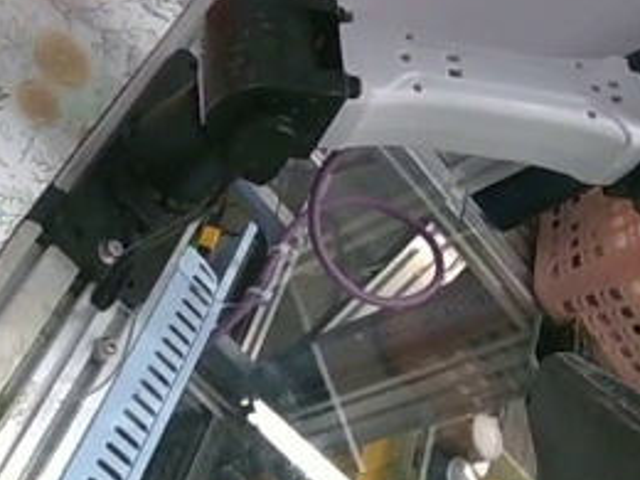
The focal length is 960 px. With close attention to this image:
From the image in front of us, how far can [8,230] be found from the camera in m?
0.488

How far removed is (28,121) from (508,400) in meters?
0.481

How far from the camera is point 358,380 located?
672mm

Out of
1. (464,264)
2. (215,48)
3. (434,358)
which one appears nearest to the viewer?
(215,48)

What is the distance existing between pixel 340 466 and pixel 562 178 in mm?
384

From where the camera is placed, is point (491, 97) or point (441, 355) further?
point (441, 355)

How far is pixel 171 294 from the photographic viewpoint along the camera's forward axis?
56.2 centimetres

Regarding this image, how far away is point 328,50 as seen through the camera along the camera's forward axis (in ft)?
1.642

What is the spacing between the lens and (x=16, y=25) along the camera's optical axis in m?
0.548

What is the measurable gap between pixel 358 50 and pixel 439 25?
1.147 feet

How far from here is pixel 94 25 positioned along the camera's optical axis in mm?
600

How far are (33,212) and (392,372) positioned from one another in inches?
12.21

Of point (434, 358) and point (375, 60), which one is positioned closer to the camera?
point (375, 60)

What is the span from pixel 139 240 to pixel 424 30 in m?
0.396

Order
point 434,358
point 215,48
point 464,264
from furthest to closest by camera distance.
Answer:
1. point 464,264
2. point 434,358
3. point 215,48

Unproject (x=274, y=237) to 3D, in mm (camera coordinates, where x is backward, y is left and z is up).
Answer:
(-659, 32, 2)

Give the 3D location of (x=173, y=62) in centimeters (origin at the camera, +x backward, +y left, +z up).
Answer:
(-63.4, 9.8, 11.8)

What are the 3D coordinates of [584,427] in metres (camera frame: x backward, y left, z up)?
(-0.129, -0.035, -0.025)

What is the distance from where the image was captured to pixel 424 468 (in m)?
0.692

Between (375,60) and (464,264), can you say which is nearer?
(375,60)

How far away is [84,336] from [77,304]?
0.018 meters

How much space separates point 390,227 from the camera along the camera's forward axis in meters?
0.784

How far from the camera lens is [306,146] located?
510 millimetres
